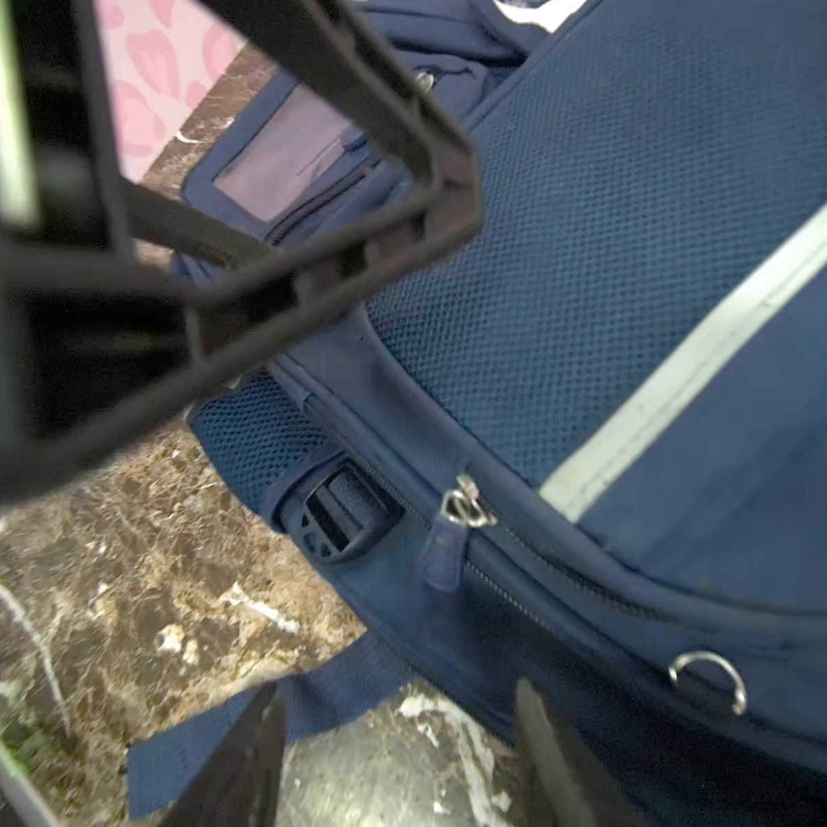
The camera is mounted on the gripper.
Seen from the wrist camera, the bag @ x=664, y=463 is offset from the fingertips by 5.4 cm right.
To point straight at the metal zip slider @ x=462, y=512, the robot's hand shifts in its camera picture up.
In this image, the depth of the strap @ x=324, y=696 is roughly 18.9 cm.
